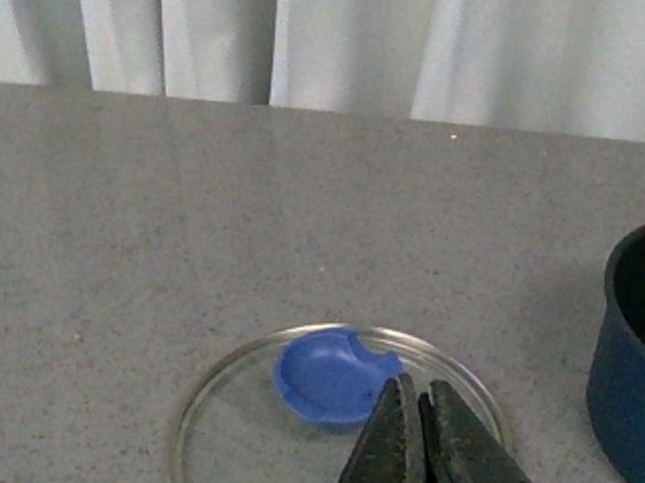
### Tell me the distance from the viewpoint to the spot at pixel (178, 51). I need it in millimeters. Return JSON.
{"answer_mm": 716}

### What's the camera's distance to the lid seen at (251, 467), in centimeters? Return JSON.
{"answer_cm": 38.9}

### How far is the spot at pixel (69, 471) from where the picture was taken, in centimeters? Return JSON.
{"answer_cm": 38.7}

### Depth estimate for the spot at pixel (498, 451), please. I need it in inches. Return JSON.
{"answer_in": 3.3}

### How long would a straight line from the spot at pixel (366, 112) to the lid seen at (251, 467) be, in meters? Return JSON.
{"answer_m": 0.428}

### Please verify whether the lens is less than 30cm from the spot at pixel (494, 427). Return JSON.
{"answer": false}

